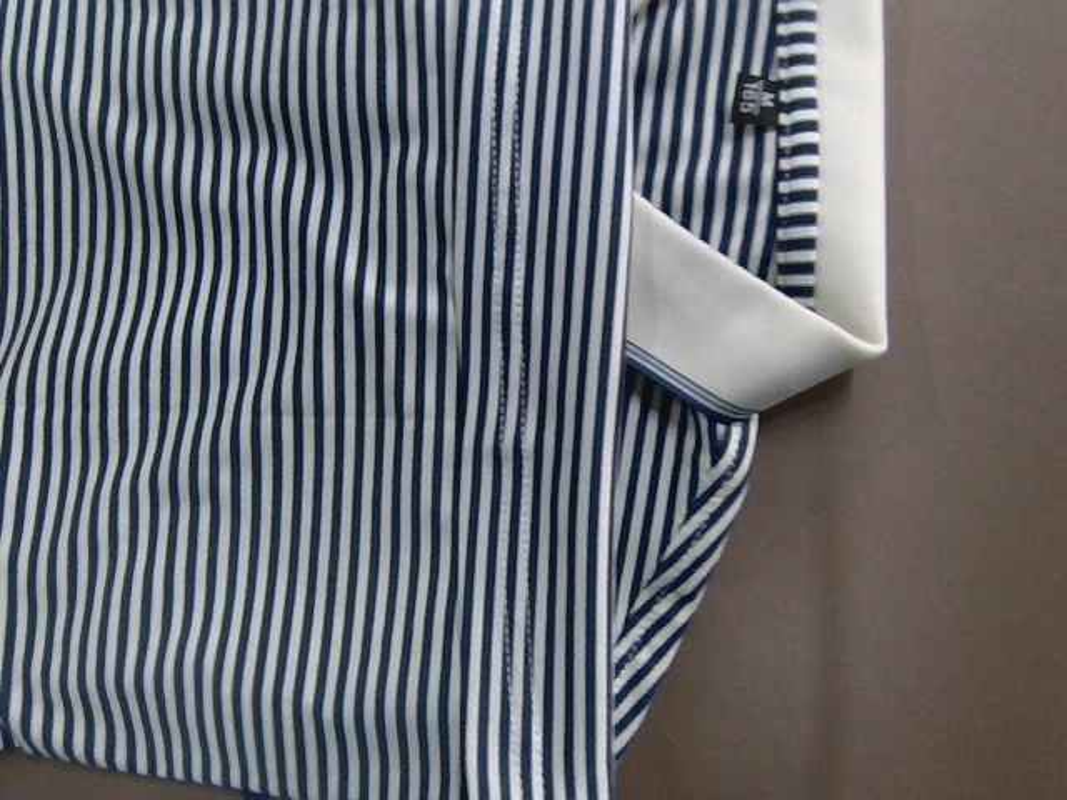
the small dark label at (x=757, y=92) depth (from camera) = 22.2 centimetres
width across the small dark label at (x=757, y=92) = 1.2 centimetres
